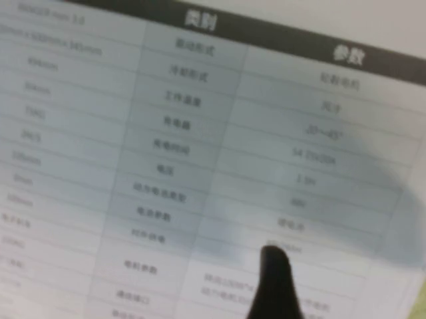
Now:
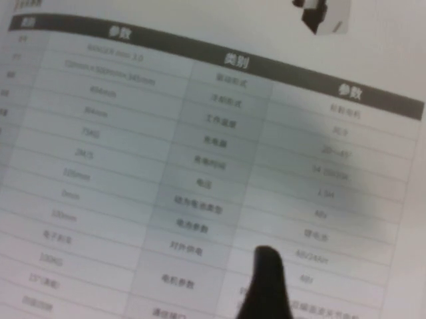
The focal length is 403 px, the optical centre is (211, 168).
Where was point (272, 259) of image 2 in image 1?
on the gripper
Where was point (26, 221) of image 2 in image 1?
out of view
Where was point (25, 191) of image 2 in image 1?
out of view
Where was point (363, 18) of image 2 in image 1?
out of view
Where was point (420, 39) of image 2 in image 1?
out of view
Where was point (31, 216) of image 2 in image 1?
out of view
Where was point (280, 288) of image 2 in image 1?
on the gripper
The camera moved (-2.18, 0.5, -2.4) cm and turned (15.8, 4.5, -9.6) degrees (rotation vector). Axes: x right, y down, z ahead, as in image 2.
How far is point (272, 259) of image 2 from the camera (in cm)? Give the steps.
In image 1: it moves with the camera, so can't triangulate
Estimated depth ≈ 10.5 cm
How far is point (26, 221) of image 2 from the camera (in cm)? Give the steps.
In image 1: out of view, so can't triangulate
Estimated depth ≈ 15.0 cm
